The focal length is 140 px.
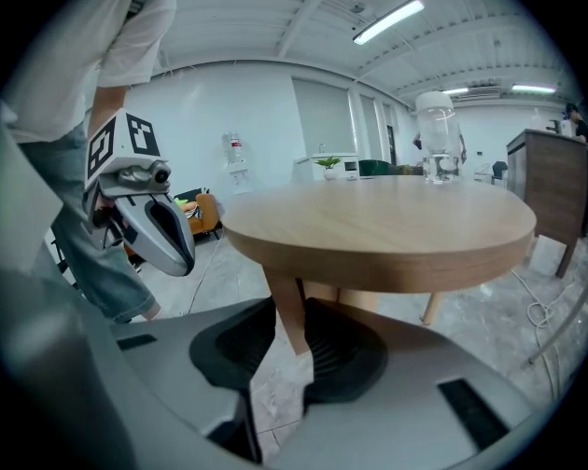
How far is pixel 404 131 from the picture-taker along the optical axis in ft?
9.804

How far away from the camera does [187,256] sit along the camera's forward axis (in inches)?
5.23

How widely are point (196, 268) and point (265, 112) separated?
2.311 metres

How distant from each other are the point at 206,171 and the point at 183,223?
2.075 meters

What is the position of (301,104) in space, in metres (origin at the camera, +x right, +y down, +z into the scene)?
(0.122, -2.330, 1.962)

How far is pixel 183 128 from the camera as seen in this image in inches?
53.80

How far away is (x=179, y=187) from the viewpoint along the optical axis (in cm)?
159.9

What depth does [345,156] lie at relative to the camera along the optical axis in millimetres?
1974

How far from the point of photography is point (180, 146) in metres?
1.441

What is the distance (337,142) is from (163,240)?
3168 mm

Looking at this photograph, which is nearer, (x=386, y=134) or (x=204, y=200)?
(x=204, y=200)

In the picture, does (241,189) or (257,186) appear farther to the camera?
(257,186)

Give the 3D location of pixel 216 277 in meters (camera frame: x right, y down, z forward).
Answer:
(-0.488, 0.269, 0.805)

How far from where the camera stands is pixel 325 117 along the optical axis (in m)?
2.207

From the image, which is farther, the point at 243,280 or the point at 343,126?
the point at 343,126

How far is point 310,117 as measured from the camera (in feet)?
6.875

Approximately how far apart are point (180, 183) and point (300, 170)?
1.791m

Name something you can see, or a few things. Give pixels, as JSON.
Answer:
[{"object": "table leg", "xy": [284, 301]}]
